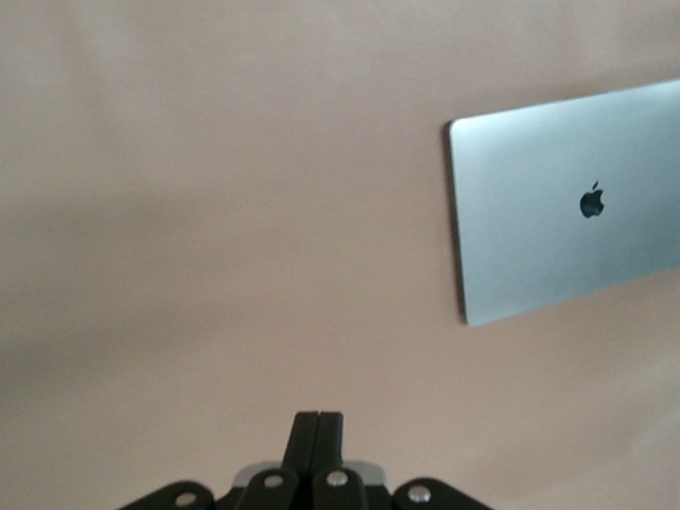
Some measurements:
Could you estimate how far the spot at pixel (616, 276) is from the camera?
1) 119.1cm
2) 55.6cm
2
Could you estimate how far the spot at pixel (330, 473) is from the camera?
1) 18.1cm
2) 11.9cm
2
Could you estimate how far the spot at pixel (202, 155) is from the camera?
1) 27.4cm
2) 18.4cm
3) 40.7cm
3
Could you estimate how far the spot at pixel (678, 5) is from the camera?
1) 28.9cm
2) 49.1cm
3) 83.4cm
2
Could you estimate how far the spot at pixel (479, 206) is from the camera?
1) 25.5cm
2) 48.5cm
2
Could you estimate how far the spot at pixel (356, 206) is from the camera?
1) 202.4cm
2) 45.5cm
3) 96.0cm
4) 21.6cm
2
